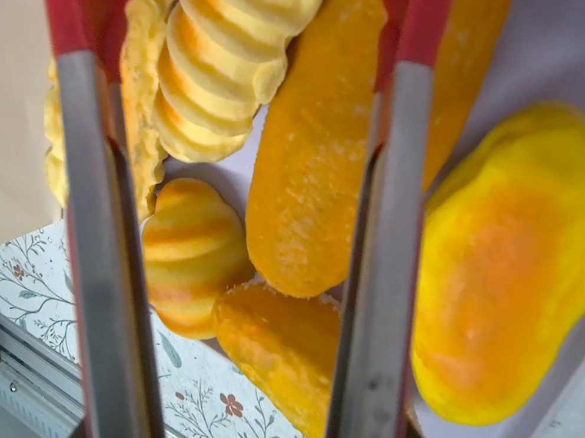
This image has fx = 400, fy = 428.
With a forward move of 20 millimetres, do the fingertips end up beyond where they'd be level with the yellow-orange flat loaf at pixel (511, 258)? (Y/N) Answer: N
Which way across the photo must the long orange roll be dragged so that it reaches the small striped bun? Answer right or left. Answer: Left
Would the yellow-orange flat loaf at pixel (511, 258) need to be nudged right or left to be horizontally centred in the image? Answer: Left
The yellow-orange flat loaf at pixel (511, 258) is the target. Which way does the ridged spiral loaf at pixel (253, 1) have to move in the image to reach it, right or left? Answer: Right
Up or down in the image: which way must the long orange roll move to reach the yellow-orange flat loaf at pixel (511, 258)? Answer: Down
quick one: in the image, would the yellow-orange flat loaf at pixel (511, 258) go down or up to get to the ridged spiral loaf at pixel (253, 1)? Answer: Up
